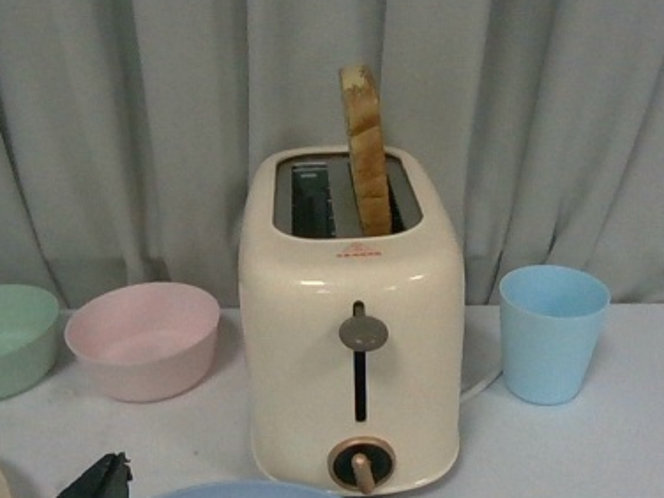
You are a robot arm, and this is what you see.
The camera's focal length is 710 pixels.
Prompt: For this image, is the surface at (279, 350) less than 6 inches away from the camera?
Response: no

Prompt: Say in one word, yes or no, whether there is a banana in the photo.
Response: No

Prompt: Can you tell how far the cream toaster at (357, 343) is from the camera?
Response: 13.5 inches

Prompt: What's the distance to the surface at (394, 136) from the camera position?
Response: 21.1 inches

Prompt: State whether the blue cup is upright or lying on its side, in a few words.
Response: Standing upright

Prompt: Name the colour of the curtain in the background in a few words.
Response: Grey

